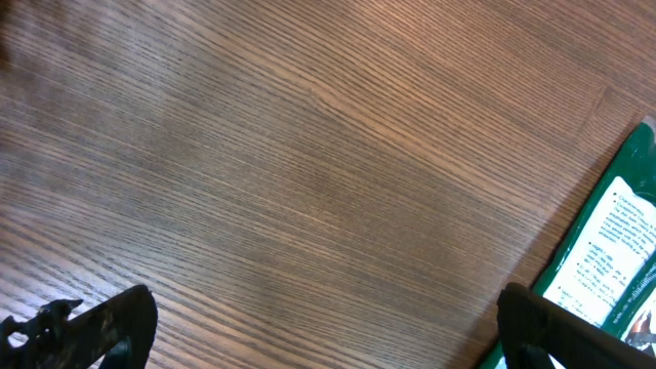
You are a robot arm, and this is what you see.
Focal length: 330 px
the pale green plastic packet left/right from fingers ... right 18.3 centimetres
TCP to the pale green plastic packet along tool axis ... 10.3 centimetres
